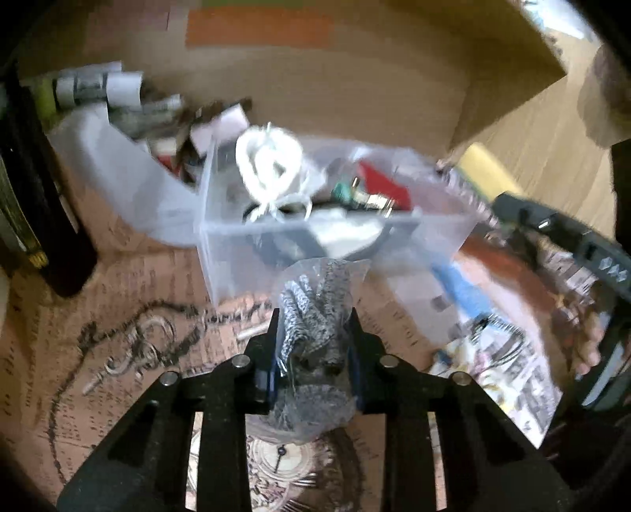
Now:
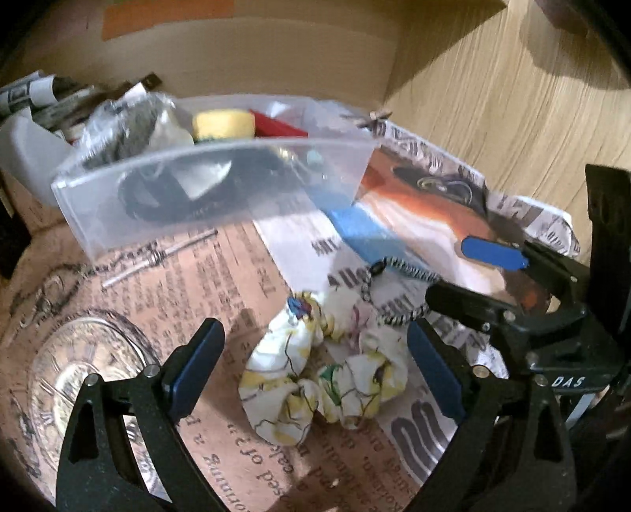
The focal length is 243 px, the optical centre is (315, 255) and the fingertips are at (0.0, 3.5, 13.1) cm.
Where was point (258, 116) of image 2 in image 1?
[369, 170]
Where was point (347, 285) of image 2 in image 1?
[464, 336]
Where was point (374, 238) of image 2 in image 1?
[470, 293]
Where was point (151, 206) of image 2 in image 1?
[290, 257]
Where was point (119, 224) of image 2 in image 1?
[252, 271]
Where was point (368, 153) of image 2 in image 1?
[470, 226]
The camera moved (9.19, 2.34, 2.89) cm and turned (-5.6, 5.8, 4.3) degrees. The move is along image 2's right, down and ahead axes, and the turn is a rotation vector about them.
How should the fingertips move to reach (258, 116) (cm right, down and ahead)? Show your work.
Match in image 1: (369, 170)
Lens distortion: too large to triangulate
Estimated depth ≈ 22.5 cm
Right of the camera ≈ -6.2 cm
Down from the camera ≈ -14.9 cm
From the fingertips = (right, down, depth) − fingertips = (-6.2, -14.9, 22.5) − (0.0, 3.5, 13.1) = (-6.2, -18.4, 9.4) cm
Would the fingertips close on that exact spot? no
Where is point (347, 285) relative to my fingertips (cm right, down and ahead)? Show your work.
Match in image 1: (464, 336)
Lens distortion: too large to triangulate
Estimated depth ≈ 16.4 cm
Right of the camera = (x − centre x) × depth ÷ focal length = (347 − 315) × 16.4 ÷ 243 = 2.2 cm
Down from the camera = (y − centre y) × depth ÷ focal length = (285 − 255) × 16.4 ÷ 243 = 2.0 cm
From the fingertips = (right, down, depth) − fingertips = (2.2, 2.0, 16.4) − (0.0, 3.5, 13.1) = (2.2, -1.5, 3.3) cm
Would the fingertips close on that exact spot? no
